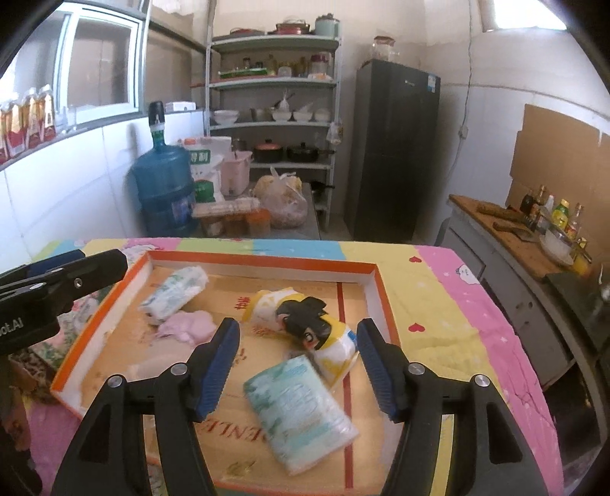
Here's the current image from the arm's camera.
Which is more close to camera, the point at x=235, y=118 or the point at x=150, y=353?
the point at x=150, y=353
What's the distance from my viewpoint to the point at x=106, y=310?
~7.4 inches
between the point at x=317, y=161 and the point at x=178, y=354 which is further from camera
the point at x=317, y=161
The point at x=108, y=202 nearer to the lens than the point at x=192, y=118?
yes
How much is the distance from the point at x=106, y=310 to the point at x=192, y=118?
~62.3 inches
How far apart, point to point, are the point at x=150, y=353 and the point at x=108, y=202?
~32.4 inches
